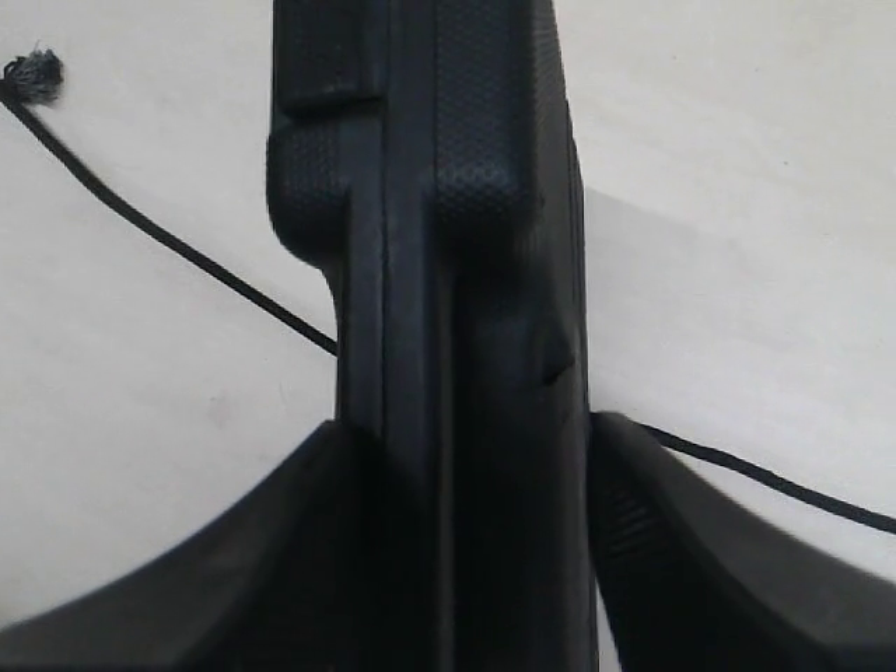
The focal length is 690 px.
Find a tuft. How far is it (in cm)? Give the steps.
Location: (32, 76)
Edge pixels: (32, 53), (32, 104)
Span in the image = 104 - 53 = 51 px
Real span: about 2.7 cm
Depth = focal length * real span / span in the image = 690 * 2.7 / 51 = 36.5 cm
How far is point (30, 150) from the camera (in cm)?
37.0
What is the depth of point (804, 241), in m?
0.310
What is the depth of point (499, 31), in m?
0.111
